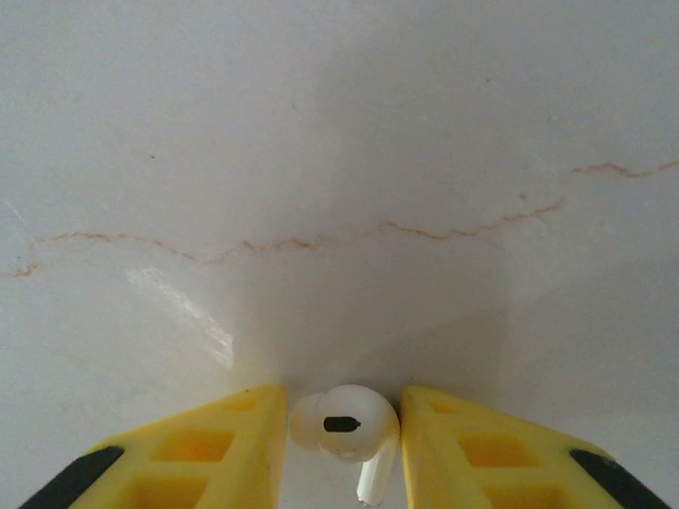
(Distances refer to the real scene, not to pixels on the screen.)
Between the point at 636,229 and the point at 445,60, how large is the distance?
46mm

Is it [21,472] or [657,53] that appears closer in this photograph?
[657,53]

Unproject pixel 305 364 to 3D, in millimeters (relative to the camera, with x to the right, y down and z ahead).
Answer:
(-7, 24, 92)

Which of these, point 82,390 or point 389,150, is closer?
point 389,150

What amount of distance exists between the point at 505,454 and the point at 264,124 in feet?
0.235

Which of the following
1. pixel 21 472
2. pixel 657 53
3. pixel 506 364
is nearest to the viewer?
pixel 657 53

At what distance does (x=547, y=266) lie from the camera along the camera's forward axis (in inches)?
3.13

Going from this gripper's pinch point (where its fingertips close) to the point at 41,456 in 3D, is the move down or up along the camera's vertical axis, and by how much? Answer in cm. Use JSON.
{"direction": "down", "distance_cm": 2.0}

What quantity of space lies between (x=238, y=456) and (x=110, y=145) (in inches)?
2.43

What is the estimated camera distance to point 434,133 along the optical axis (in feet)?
0.242

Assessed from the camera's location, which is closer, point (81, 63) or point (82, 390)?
point (81, 63)

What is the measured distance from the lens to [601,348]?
0.276 ft

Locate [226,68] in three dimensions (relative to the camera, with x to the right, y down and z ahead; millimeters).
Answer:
(-20, -33, 74)

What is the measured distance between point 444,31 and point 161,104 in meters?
0.052

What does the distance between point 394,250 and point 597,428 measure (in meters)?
0.061

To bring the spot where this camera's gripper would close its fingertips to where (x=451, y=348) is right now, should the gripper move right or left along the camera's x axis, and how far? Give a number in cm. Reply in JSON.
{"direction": "right", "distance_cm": 2.3}

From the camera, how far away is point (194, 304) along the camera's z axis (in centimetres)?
9.0

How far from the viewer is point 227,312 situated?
0.295 ft

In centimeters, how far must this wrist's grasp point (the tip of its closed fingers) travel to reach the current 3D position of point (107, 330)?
5.6

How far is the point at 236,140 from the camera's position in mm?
78

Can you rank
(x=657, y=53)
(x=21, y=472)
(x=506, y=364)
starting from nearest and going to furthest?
(x=657, y=53)
(x=506, y=364)
(x=21, y=472)

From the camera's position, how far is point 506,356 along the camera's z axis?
8.7cm

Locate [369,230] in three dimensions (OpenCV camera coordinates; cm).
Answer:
(0.6, -0.5, 8.1)

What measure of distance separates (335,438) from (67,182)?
2.95 inches

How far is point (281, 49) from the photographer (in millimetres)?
72

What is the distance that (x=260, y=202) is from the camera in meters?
0.081

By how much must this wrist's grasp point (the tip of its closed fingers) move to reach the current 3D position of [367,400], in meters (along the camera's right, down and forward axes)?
(0.005, -0.004, -0.008)
